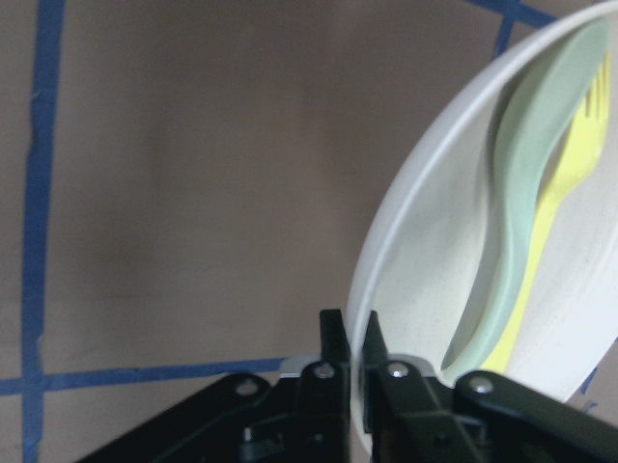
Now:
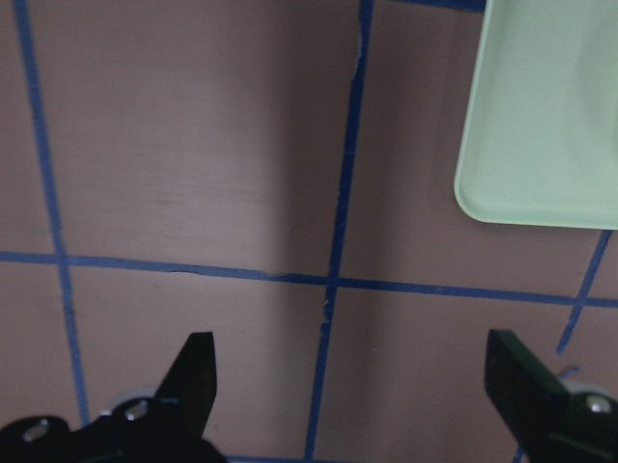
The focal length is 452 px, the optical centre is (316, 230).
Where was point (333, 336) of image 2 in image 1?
hidden
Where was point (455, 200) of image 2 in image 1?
hidden
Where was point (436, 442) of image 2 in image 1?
out of view
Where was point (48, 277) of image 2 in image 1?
[5, 415]
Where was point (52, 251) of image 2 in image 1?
[18, 374]
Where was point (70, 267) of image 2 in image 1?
[47, 394]
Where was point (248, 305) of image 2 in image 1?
hidden
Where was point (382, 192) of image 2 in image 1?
hidden
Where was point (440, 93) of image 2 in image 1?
hidden
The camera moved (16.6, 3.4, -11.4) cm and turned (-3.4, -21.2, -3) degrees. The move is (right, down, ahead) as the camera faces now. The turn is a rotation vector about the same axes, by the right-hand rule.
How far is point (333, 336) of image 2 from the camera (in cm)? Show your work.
In image 1: hidden, so can't triangulate
Depth ≈ 43.5 cm
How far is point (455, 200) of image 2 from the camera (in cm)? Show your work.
In image 1: hidden, so can't triangulate
Depth ≈ 38.5 cm
